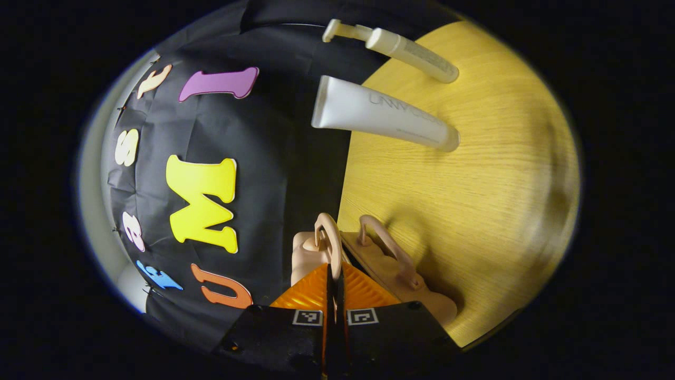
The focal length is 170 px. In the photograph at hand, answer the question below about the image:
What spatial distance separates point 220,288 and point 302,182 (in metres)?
0.619

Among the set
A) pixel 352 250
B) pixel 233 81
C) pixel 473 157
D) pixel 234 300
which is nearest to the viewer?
pixel 473 157

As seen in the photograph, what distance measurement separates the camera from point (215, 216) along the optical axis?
41.2 cm

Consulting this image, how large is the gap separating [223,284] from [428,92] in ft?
2.851

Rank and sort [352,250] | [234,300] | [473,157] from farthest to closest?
[234,300]
[352,250]
[473,157]

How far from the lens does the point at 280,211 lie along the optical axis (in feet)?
1.500

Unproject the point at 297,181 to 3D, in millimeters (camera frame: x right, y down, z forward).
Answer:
(-111, -32, 458)

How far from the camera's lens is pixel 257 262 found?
0.465 m

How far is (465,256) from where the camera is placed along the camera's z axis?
0.116 m

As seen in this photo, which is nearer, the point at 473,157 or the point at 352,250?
the point at 473,157

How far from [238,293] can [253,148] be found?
63.0 centimetres

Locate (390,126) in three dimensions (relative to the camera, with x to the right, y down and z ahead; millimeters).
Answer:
(43, -59, 119)

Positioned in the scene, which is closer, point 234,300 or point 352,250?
point 352,250

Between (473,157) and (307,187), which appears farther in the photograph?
(307,187)

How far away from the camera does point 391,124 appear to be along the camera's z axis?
117 mm

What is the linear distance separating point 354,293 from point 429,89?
287 mm

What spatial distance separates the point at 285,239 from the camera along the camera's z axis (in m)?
0.474

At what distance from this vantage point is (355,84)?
0.107m

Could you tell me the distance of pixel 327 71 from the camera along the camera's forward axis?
16.25 inches

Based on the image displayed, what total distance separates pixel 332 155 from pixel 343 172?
0.213ft

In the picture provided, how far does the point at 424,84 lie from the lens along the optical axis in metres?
0.181

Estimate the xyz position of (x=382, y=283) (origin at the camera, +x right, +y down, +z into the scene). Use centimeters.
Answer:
(4.4, 10.1, 13.6)

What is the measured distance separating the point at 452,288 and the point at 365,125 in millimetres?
200
